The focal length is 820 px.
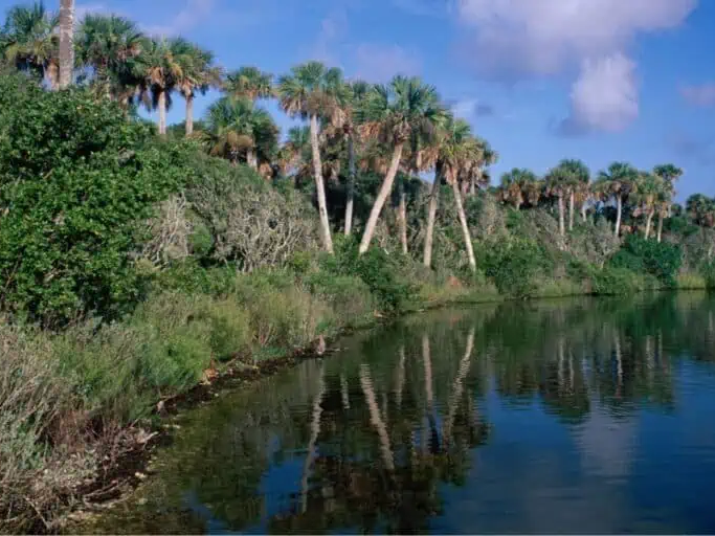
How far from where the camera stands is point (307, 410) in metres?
18.2

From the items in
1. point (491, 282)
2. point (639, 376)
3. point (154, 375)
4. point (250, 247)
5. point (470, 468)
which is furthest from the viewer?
point (491, 282)

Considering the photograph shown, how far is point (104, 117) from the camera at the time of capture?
15832 mm

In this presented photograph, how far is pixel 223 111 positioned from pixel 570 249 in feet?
122

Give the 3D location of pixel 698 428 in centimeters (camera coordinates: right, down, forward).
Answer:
(687, 323, 1638)

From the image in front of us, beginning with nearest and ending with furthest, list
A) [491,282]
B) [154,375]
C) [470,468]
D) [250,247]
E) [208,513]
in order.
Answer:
[208,513] → [470,468] → [154,375] → [250,247] → [491,282]

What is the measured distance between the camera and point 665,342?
32.0m

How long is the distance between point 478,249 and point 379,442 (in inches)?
1803

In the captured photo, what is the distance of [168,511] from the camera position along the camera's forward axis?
10992mm

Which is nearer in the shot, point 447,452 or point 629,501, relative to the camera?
point 629,501

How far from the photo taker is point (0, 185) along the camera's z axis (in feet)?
52.5

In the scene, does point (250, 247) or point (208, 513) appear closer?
point (208, 513)

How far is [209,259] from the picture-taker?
1384 inches

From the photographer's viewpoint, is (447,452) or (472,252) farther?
(472,252)

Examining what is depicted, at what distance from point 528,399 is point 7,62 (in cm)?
2393

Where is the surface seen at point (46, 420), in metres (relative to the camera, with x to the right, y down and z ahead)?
(-4.21, 2.07, 11.17)

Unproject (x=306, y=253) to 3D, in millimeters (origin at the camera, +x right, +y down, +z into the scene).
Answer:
(-2391, -661, 38290)

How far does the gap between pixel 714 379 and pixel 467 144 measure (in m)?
31.3

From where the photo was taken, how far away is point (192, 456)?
13.9m

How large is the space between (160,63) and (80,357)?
112 ft

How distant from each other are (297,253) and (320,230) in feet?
30.0

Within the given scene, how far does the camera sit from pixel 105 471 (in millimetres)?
12095

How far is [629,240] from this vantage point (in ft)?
259
